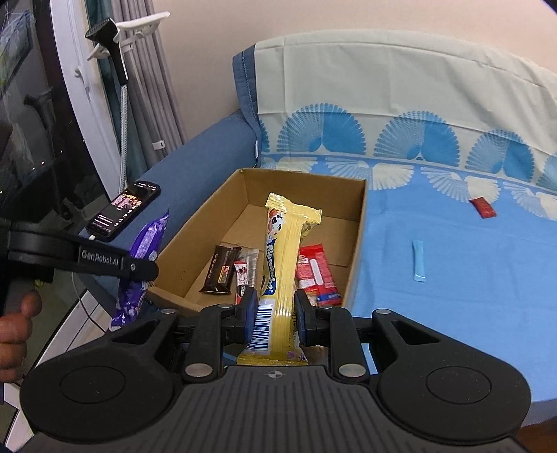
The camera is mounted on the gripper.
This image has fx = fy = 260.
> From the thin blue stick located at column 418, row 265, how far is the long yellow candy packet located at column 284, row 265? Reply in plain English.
My estimate is 41.0 cm.
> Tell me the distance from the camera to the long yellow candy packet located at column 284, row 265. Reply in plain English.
Somewhere near 13.3 cm.
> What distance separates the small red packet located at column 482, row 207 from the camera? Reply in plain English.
51.1 cm.
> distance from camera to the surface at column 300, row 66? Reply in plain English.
About 63.4 cm from the camera.
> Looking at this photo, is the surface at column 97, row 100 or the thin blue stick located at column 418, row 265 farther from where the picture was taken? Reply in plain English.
The surface at column 97, row 100.
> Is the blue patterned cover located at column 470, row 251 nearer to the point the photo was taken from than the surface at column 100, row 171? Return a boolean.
True
